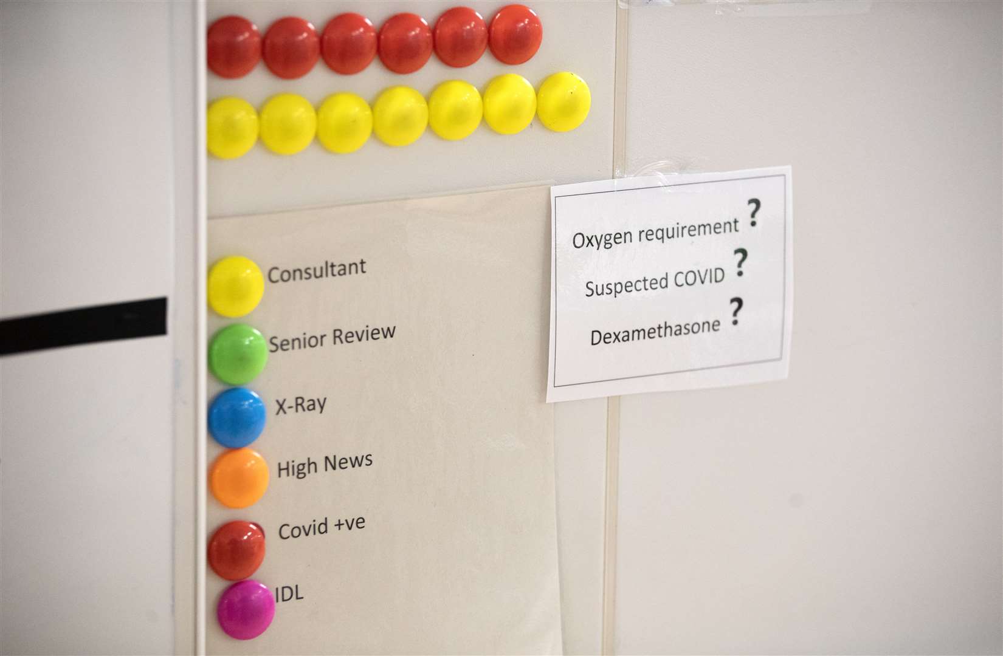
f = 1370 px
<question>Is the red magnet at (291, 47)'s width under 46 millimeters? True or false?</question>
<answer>true</answer>
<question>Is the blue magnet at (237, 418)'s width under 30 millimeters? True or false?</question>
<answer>true</answer>
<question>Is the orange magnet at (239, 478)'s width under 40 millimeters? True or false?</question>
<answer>true</answer>
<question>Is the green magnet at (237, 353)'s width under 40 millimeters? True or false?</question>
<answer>true</answer>
